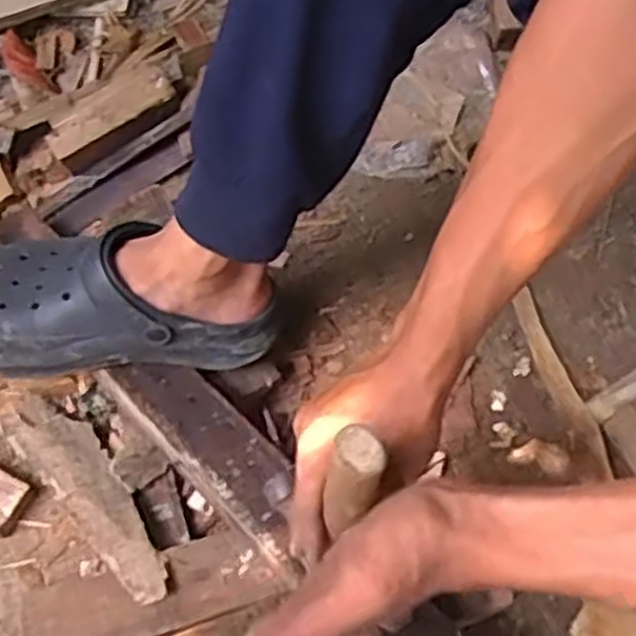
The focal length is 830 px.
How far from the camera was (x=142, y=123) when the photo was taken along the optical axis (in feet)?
2.780

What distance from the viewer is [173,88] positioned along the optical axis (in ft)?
2.803

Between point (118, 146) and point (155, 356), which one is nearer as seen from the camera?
point (155, 356)

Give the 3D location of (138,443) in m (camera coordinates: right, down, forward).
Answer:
(-0.151, 0.102, 0.718)

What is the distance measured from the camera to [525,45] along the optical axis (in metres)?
0.383

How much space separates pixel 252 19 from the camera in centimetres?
47.4

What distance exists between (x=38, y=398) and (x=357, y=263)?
32.0 centimetres

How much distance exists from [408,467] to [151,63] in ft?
1.856

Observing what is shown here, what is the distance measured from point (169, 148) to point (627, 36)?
56.8cm

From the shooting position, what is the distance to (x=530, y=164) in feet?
1.315

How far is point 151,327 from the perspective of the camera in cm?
65.3

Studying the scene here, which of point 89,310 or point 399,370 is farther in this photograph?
point 89,310

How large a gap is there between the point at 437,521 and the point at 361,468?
2.02 inches

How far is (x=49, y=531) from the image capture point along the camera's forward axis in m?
0.707

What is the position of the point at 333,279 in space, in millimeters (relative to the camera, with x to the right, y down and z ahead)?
(15, -39, 807)

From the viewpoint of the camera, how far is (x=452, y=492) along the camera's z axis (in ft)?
1.343

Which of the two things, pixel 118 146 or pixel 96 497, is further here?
pixel 118 146

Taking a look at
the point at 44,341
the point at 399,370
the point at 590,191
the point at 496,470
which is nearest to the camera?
the point at 590,191

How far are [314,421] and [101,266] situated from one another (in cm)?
25.5

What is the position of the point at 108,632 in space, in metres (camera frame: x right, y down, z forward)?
(-0.154, 0.226, 0.648)

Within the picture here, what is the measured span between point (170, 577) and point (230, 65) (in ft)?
1.272

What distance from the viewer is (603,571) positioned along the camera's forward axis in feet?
1.209

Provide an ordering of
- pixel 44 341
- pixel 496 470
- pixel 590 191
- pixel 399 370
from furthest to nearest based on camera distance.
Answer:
1. pixel 496 470
2. pixel 44 341
3. pixel 399 370
4. pixel 590 191
